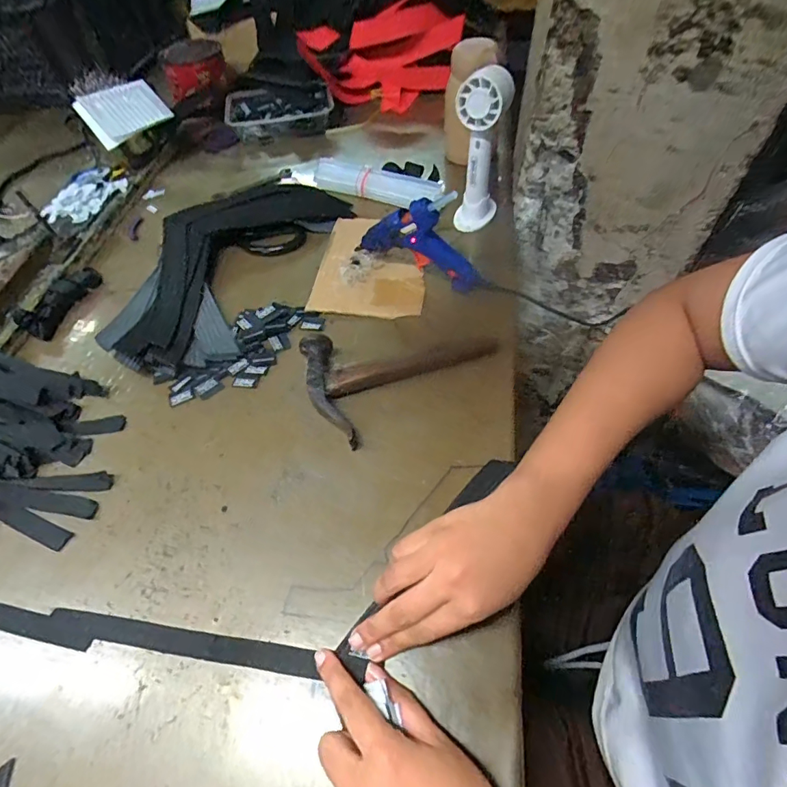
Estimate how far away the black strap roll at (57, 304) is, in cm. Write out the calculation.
Opposite edges: (22, 330), (100, 273)
Actual size: about 11.1 cm
Size in pixels = sqrt((100 - 22)^2 + (330 - 273)^2) = 97 px
Focal length: about 460 px
Depth = focal length * actual size / size in pixels = 460 * 11.1 / 97 = 52.6 cm
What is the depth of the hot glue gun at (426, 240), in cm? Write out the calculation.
Opposite edges: (365, 233), (482, 282)
Actual size: about 13.6 cm
Size in pixels = sqrt((482 - 365)^2 + (282 - 233)^2) = 127 px
Depth = focal length * actual size / size in pixels = 460 * 13.6 / 127 = 49.3 cm
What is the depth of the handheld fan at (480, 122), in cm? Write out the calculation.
Opposite edges: (485, 66), (482, 227)
Actual size: about 18.7 cm
Size in pixels = sqrt((485 - 482)^2 + (227 - 66)^2) = 161 px
Depth = focal length * actual size / size in pixels = 460 * 18.7 / 161 = 53.4 cm
